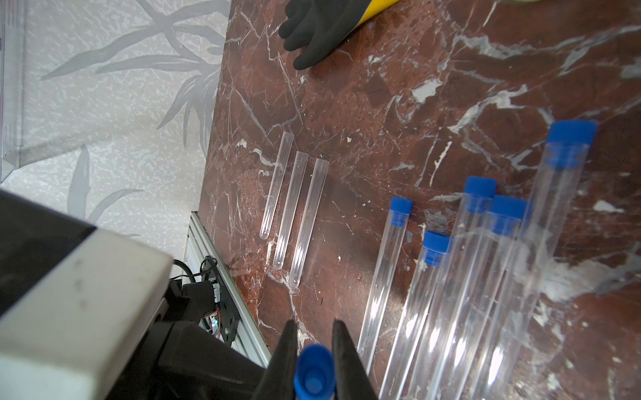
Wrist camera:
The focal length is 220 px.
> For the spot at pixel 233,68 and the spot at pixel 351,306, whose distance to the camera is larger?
The spot at pixel 233,68.
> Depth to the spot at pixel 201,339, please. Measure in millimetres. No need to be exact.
Approximately 110 millimeters.
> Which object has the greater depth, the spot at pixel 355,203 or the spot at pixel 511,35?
The spot at pixel 355,203.
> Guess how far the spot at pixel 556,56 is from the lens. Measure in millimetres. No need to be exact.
Approximately 123 millimeters.
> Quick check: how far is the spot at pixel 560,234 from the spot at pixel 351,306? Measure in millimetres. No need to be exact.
Approximately 157 millimeters.
